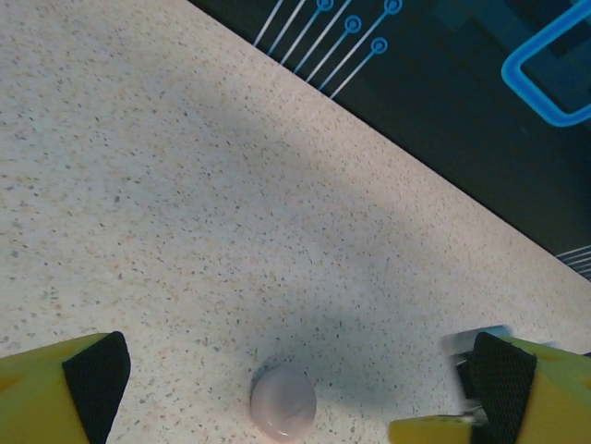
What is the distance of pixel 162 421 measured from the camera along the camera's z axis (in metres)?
0.22

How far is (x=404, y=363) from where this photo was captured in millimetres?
347

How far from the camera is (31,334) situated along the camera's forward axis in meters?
0.20

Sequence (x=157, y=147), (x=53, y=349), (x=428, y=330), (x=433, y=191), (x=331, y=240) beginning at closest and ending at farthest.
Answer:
1. (x=53, y=349)
2. (x=157, y=147)
3. (x=331, y=240)
4. (x=428, y=330)
5. (x=433, y=191)

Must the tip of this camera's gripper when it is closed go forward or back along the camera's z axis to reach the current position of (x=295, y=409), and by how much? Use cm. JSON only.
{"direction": "forward", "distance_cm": 15.8}

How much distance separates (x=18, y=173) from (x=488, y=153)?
0.51 m

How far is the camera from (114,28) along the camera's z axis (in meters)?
0.32

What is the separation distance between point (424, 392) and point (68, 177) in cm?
35.8

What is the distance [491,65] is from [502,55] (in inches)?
0.54

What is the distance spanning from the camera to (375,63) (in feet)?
1.33

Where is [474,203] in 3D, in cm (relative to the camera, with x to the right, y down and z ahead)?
(27.2, -2.8, 54.4)

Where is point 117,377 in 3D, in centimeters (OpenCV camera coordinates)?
(-4.5, 3.9, 9.0)

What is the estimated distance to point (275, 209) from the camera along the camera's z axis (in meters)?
0.34

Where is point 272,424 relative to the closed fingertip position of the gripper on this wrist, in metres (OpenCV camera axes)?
(-0.016, 0.101, 0.146)

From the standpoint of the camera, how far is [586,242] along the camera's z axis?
0.58 meters

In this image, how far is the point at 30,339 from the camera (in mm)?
204

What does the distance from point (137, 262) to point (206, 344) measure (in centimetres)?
7.6

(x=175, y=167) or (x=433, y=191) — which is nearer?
(x=175, y=167)

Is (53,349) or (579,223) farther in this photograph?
(579,223)

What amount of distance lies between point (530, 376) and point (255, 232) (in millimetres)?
256

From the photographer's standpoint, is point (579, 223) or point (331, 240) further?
point (579, 223)

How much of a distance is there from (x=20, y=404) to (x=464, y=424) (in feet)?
0.80

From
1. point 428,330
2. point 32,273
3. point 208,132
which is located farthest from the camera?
point 428,330

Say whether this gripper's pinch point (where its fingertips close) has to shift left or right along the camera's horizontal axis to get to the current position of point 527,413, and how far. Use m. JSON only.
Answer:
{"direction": "right", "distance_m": 0.047}

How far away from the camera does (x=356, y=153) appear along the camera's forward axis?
0.43 metres

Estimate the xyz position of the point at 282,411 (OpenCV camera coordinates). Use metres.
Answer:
(-0.009, 0.130, 0.245)

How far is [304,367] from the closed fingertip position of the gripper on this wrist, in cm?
21.3
